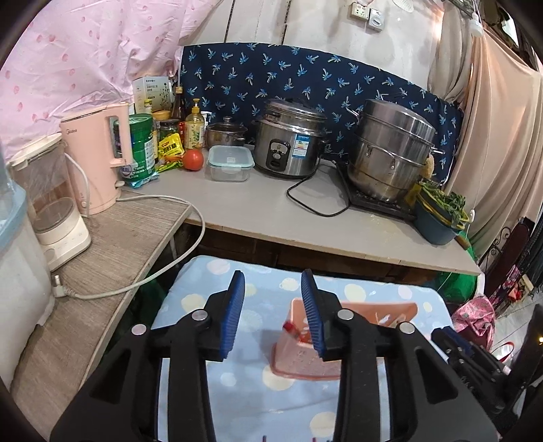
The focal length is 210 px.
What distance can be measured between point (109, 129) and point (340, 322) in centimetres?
53.8

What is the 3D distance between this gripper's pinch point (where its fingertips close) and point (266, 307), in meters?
0.267

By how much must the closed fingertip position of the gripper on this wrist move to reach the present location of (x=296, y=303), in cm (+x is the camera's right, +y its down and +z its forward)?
(2.9, 6.0, 9.6)

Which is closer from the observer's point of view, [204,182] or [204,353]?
[204,353]

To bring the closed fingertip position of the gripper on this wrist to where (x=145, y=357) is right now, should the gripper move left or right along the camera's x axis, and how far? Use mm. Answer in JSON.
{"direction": "left", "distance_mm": 45}

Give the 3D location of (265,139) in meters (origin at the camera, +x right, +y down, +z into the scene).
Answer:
(-0.023, -0.272, 0.667)

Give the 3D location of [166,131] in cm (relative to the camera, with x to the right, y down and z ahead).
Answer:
(-39.9, -33.6, 66.5)

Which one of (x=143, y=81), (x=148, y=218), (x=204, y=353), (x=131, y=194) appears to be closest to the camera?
(x=204, y=353)

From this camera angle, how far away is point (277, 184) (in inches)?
27.25

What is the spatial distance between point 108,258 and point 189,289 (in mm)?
172

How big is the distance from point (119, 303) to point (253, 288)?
0.827 ft

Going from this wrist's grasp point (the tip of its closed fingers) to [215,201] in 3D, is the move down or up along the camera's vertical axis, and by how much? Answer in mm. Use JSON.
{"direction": "up", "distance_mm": 88}

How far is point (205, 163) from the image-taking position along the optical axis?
74.0cm

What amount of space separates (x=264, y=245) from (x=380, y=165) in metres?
0.442

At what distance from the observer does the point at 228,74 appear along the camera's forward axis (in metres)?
0.769

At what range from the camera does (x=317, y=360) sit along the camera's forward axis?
204 millimetres

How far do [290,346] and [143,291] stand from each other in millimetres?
498

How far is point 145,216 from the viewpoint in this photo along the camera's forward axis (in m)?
0.407

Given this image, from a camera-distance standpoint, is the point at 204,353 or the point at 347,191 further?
the point at 347,191

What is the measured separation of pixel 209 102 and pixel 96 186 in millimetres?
731

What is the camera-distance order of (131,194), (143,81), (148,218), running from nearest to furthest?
(148,218)
(131,194)
(143,81)

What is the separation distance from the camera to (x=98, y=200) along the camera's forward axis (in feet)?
1.204

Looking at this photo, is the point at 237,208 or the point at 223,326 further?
the point at 237,208

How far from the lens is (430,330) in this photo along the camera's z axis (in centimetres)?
33.1

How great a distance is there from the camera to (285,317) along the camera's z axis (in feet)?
1.154

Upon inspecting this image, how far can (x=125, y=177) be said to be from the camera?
0.512m

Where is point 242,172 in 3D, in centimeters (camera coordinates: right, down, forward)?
(-9.3, -15.0, 63.8)
